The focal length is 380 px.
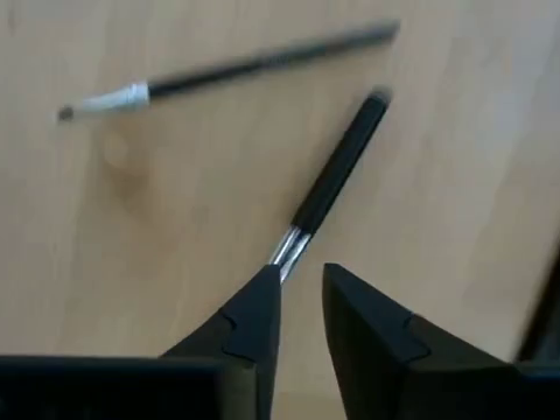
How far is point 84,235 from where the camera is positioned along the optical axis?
167mm

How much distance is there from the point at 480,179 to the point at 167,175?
15.8 centimetres

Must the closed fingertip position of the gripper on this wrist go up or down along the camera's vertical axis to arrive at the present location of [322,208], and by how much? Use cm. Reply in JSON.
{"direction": "up", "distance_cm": 2.1}

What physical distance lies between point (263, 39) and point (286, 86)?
0.023 metres

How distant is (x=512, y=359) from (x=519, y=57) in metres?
0.170

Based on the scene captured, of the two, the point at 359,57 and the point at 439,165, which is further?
the point at 439,165

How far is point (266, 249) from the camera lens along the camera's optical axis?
18.7cm

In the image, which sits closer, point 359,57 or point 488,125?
point 359,57

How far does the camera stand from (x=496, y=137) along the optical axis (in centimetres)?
19.9

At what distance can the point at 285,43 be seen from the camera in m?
0.167

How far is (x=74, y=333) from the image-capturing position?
17.6cm

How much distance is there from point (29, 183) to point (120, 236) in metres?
0.045

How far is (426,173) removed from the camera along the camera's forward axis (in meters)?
0.195

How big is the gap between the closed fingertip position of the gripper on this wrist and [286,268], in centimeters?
7.8

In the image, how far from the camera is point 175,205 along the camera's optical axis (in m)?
0.173

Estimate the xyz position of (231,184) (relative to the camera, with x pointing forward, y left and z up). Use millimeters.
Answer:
(176, 23, 12)

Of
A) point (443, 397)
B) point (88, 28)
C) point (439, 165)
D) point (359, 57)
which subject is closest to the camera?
point (443, 397)

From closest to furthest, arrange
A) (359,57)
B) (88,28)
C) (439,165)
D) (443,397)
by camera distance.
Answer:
(443,397), (88,28), (359,57), (439,165)

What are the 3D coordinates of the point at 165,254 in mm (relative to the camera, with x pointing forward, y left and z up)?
(177, 55, -21)

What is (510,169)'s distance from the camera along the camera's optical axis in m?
0.205

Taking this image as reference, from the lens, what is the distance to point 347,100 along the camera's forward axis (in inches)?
7.04

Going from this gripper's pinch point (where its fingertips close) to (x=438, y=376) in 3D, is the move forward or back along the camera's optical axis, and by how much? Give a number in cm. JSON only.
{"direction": "back", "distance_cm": 6.7}

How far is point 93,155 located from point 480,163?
188mm

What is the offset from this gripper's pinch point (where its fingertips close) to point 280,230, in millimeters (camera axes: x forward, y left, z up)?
(77, 3, 10)

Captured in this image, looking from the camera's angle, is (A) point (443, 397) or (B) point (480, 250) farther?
(B) point (480, 250)

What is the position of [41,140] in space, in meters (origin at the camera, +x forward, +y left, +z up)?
(0.155, 0.102, 0.030)

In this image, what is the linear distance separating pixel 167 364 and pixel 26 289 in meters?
0.173
